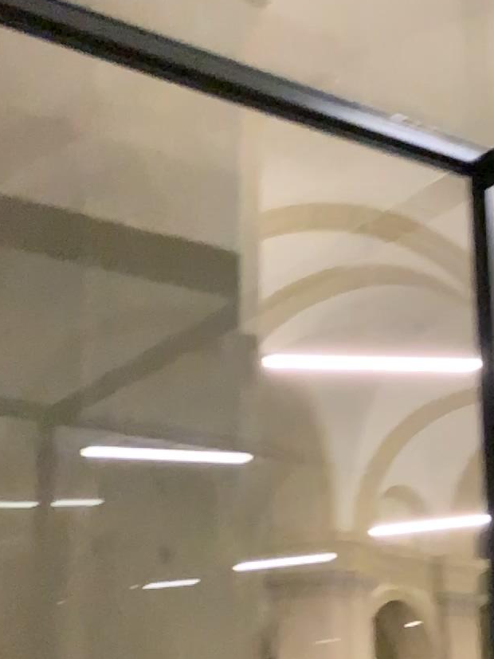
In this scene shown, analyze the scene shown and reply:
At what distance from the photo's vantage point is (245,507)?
334 centimetres

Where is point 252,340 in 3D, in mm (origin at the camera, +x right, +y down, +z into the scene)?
(14, 32, 3587)

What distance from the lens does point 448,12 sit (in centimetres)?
278

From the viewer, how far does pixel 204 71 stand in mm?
2882

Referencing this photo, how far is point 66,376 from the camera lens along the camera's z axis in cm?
295

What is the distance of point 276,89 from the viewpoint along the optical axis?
2963 mm

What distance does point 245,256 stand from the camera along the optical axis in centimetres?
357

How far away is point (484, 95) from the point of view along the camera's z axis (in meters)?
3.17

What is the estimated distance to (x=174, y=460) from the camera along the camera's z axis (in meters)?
3.06

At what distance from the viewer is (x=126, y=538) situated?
2919mm

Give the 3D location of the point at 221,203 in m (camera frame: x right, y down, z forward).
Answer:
(-0.07, -0.34, 3.47)
